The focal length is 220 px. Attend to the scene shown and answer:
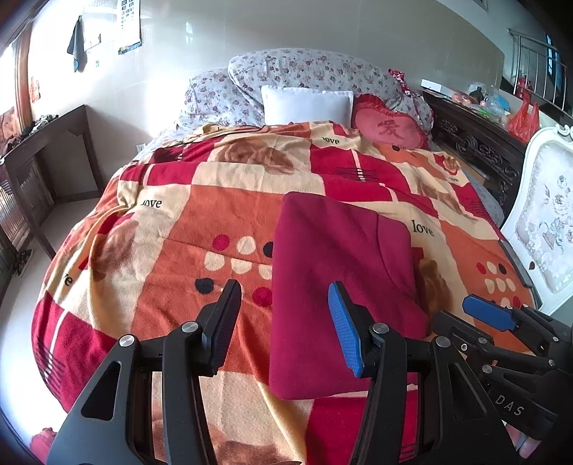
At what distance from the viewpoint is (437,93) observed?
0.96 m

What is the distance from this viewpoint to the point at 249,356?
0.700 feet

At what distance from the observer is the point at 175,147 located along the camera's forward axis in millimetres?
572

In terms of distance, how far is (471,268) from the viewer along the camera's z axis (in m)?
0.32

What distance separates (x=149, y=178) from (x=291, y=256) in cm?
37.5

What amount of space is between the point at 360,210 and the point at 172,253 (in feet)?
0.94

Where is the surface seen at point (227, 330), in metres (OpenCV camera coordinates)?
(-0.024, 0.042, 0.087)

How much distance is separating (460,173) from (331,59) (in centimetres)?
76.8

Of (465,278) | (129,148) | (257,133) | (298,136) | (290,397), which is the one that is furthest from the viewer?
(129,148)

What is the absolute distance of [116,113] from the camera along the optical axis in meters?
1.02

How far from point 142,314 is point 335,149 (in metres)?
0.59

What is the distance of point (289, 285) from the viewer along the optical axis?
0.729 ft

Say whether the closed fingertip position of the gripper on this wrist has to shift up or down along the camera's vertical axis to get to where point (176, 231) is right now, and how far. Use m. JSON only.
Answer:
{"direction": "up", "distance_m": 0.039}

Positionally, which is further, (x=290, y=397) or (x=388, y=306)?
(x=388, y=306)

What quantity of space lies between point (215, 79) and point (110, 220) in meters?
0.84

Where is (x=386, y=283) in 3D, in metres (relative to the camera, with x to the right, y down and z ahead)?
(0.117, 0.057, 0.226)

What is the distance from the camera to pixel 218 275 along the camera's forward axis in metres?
0.29

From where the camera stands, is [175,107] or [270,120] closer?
[270,120]

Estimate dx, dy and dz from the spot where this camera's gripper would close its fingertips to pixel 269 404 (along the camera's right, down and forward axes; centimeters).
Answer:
(-1.3, 13.9, 4.4)

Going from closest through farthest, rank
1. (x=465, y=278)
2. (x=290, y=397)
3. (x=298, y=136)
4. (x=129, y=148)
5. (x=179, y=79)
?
(x=290, y=397) → (x=465, y=278) → (x=298, y=136) → (x=179, y=79) → (x=129, y=148)

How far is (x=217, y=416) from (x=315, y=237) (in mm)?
241

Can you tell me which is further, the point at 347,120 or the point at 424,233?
the point at 347,120

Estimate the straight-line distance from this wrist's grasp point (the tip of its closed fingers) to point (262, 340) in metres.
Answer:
0.14

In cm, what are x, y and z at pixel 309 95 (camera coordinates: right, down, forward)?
(11.2, -58.8, 80.1)

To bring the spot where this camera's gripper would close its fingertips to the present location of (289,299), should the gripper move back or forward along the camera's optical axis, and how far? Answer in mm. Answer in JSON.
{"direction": "forward", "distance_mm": 82}

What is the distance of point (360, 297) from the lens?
0.21 metres

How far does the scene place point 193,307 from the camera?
254 millimetres
